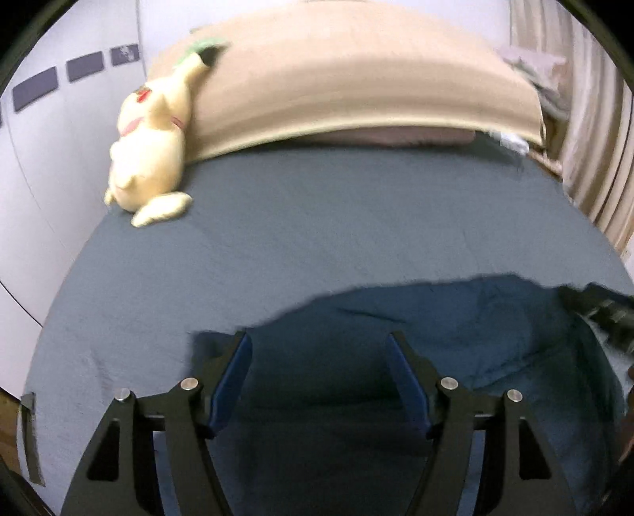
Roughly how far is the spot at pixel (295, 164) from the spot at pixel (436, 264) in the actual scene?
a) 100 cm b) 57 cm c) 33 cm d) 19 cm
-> c
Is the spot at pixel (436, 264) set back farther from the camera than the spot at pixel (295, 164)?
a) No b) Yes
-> a
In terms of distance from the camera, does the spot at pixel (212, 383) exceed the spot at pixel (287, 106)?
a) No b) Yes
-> a
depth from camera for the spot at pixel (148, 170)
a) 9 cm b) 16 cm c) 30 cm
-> c
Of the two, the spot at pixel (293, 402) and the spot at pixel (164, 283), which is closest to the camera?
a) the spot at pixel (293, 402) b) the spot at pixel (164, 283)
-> a
